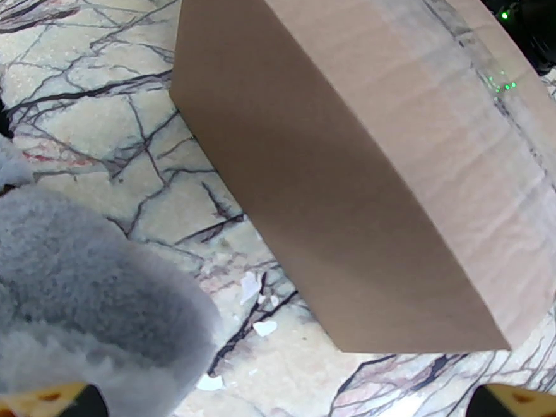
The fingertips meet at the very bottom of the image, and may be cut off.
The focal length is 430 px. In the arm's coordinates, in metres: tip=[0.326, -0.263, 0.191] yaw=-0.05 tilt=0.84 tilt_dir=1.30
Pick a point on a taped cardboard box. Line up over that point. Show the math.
Taped cardboard box: pixel (410, 172)
Spot straight below the gripper: (199, 366)
Error right in the image ≈ 0.056 m
Error up in the image ≈ 0.071 m
Image right, in the arm's axes = (cos(yaw), sin(yaw)) = (cos(-0.05), sin(-0.05)) = (0.999, -0.050)
Image up, in the arm's axes = (-sin(yaw), cos(yaw)) = (0.050, 0.999)
Move = error right × image right + error up × image up = 0.056 × (0.999, -0.050) + 0.071 × (0.050, 0.999) = (0.059, 0.068) m
New position = tip + move = (0.326, -0.263) + (0.059, 0.068) = (0.385, -0.195) m
Length of the move = √(0.059² + 0.068²) = 0.090 m
Lined up before the move (within 0.02 m)? 0.090 ≥ 0.02, so no
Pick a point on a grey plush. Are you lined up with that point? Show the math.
Grey plush: pixel (48, 297)
Spot straight below the gripper: (199, 366)
Error right in the image ≈ -0.066 m
Error up in the image ≈ 0.026 m
Image right, in the arm's axes = (cos(yaw), sin(yaw)) = (cos(-0.05), sin(-0.05)) = (0.999, -0.050)
Image up, in the arm's axes = (-sin(yaw), cos(yaw)) = (0.050, 0.999)
Move = error right × image right + error up × image up = -0.066 × (0.999, -0.050) + 0.026 × (0.050, 0.999) = (-0.065, 0.029) m
New position = tip + move = (0.326, -0.263) + (-0.065, 0.029) = (0.261, -0.234) m
Length of the move = √((-0.065)² + 0.029²) = 0.071 m
Lined up (within 0.02 m)? 0.071 ≥ 0.02, so no
